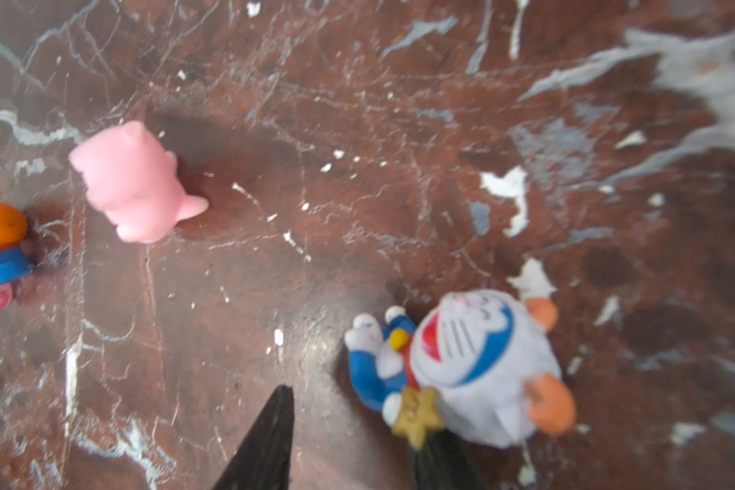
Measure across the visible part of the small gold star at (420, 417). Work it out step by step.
Real size: about 1.1 cm
Edge pixels: (398, 411), (444, 424)
Size in the image = sqrt((444 - 398)^2 + (424 - 411)^2) = 48 px
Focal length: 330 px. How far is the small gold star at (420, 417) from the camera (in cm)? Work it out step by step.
Distance = focal length * real size / size in the image = 330 * 1.1 / 48 = 7.6 cm
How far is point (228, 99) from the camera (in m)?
0.13
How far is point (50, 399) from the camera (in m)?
0.19
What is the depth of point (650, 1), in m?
0.07
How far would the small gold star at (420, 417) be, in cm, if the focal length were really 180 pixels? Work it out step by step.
Distance = focal length * real size / size in the image = 180 * 1.1 / 48 = 4.1 cm
